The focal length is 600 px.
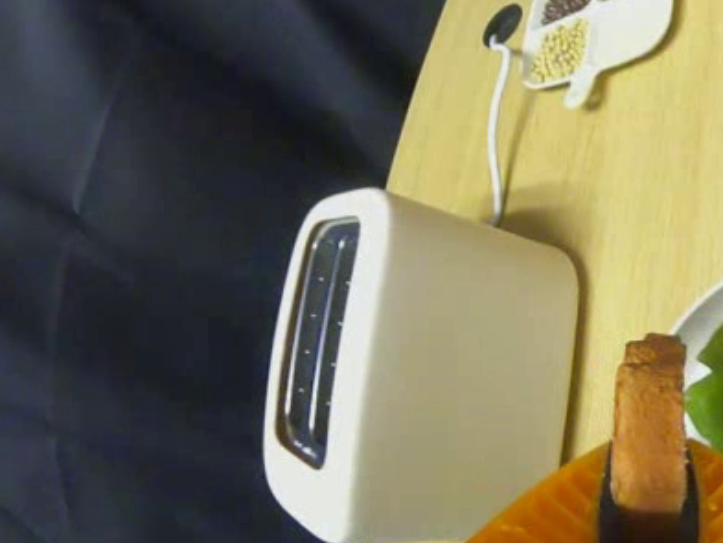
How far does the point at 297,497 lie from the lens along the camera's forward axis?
311mm

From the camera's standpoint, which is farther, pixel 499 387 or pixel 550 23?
pixel 550 23

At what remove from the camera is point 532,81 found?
0.460m

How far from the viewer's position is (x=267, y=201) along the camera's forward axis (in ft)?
3.087

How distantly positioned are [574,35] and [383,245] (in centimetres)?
28.9

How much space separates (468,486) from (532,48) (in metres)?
0.402

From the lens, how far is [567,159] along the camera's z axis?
42.3cm

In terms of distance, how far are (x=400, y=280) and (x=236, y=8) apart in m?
0.807

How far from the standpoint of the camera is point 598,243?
1.237 feet

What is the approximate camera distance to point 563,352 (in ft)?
1.148

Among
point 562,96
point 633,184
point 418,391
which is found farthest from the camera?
point 562,96

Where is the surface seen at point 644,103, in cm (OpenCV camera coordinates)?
(18.9, -13.4, 36.7)

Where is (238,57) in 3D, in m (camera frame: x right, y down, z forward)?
(-0.235, -0.377, 0.945)

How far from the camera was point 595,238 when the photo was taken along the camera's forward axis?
0.380 metres

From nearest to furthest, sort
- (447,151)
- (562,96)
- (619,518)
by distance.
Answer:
(619,518) → (562,96) → (447,151)

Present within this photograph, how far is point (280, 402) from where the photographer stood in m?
0.358

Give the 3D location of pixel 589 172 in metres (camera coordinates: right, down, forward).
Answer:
(0.159, -0.081, 0.399)

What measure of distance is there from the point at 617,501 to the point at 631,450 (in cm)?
1.3

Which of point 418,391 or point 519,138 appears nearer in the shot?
point 418,391

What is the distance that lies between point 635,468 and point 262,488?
0.913m

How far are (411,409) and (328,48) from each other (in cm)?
82.2

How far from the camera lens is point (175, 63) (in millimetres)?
895

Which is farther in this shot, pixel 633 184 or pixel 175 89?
pixel 175 89
